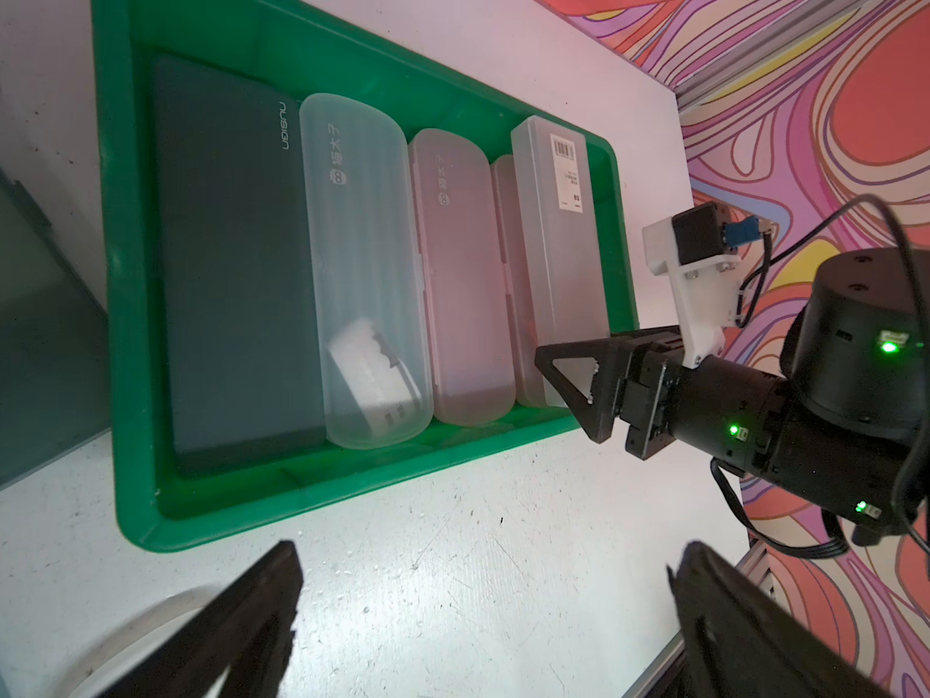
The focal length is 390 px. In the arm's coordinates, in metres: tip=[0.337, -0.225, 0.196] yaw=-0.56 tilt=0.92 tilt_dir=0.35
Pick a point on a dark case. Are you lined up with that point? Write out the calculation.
Dark case: at (235, 273)
Where the gripper would land if lowered straight down: (331, 499)
Gap right in the image ≈ -0.048 m
Gap up in the image ≈ 0.105 m
Image right, in the arm's axes = (cos(yaw), sin(yaw)) = (cos(-0.56), sin(-0.56)) = (0.847, -0.531)
Image up, in the arm's axes = (-sin(yaw), cos(yaw)) = (0.531, 0.847)
Move = gap right × image right + gap up × image up = -0.048 × (0.847, -0.531) + 0.105 × (0.531, 0.847) = (0.015, 0.114) m
New position = tip + move = (0.337, -0.225) + (0.015, 0.114) = (0.352, -0.111) m
Distance to move = √(0.015² + 0.114²) = 0.115 m
Lined up (within 0.02 m)? 0.115 ≥ 0.02, so no
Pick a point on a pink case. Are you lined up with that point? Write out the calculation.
Pink case: at (504, 242)
Where the gripper would land if lowered straight down: (331, 499)
Gap right in the image ≈ 0.142 m
Gap up in the image ≈ 0.179 m
Image right, in the arm's axes = (cos(yaw), sin(yaw)) = (cos(-0.56), sin(-0.56)) = (0.847, -0.531)
Image up, in the arm's axes = (-sin(yaw), cos(yaw)) = (0.531, 0.847)
Move = gap right × image right + gap up × image up = 0.142 × (0.847, -0.531) + 0.179 × (0.531, 0.847) = (0.215, 0.076) m
New position = tip + move = (0.337, -0.225) + (0.215, 0.076) = (0.552, -0.149) m
Distance to move = √(0.215² + 0.076²) = 0.228 m
Lined up (within 0.02 m)? 0.228 ≥ 0.02, so no
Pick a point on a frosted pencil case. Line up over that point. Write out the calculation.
Frosted pencil case: at (556, 242)
Where the gripper would land if lowered straight down: (331, 499)
Gap right in the image ≈ 0.169 m
Gap up in the image ≈ 0.173 m
Image right, in the arm's axes = (cos(yaw), sin(yaw)) = (cos(-0.56), sin(-0.56)) = (0.847, -0.531)
Image up, in the arm's axes = (-sin(yaw), cos(yaw)) = (0.531, 0.847)
Move = gap right × image right + gap up × image up = 0.169 × (0.847, -0.531) + 0.173 × (0.531, 0.847) = (0.235, 0.057) m
New position = tip + move = (0.337, -0.225) + (0.235, 0.057) = (0.572, -0.168) m
Distance to move = √(0.235² + 0.057²) = 0.242 m
Lined up before moving (within 0.02 m)? 0.242 ≥ 0.02, so no
